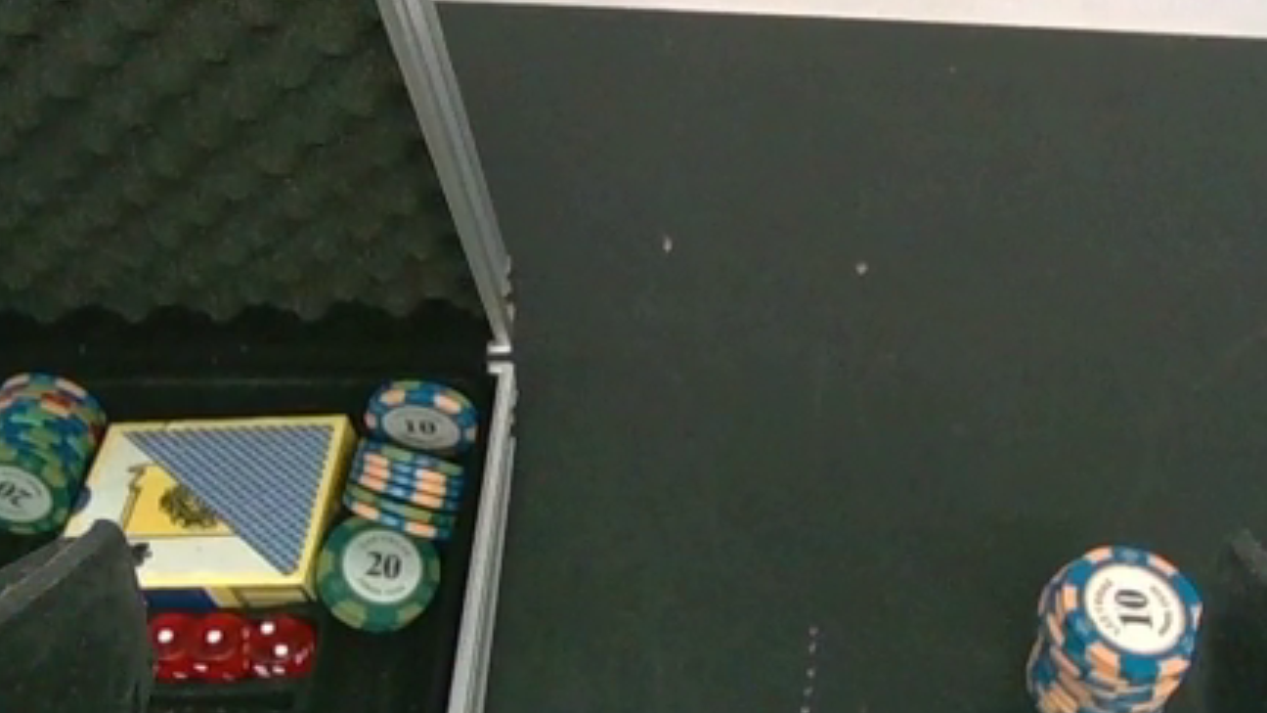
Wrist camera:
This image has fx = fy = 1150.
the case z distance from camera:
33.4 cm
width across the chip seen at <379, 576>:
4.0 cm
